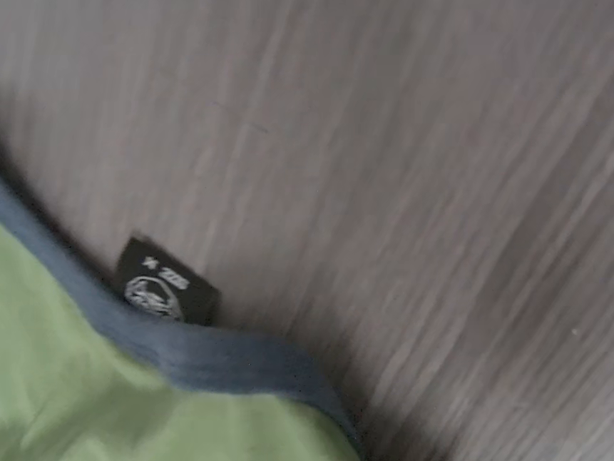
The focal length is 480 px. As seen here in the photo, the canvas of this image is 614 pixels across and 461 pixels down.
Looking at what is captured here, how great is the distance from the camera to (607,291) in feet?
0.323

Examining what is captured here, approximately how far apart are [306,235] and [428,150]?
44mm

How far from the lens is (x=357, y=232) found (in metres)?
0.134

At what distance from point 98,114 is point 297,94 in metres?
0.086

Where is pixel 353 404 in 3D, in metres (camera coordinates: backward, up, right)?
(-0.143, -0.050, 0.014)

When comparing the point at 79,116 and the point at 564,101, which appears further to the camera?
the point at 79,116

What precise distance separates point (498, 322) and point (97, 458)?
16.1cm

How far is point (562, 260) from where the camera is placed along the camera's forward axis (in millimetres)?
104

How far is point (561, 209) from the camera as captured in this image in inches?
4.04

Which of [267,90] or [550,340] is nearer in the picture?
[550,340]

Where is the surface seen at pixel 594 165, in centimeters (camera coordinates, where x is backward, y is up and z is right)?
(-9.8, 1.3, 6.3)

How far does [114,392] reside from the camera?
0.195 meters

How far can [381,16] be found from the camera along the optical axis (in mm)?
123

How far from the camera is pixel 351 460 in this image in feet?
0.449

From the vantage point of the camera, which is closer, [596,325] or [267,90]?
[596,325]

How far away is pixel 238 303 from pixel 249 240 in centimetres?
2.1

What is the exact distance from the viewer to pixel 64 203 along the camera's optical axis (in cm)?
20.8

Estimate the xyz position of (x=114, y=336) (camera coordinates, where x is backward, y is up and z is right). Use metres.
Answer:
(-0.192, -0.038, -0.071)

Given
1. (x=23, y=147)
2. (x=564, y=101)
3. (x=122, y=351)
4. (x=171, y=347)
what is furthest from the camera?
(x=23, y=147)

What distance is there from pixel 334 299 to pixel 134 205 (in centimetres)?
8.5

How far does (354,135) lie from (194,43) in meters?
0.061

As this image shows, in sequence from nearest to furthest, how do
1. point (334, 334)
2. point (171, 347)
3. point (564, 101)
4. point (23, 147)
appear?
point (564, 101), point (334, 334), point (171, 347), point (23, 147)

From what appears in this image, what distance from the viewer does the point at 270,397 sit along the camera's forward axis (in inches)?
5.79
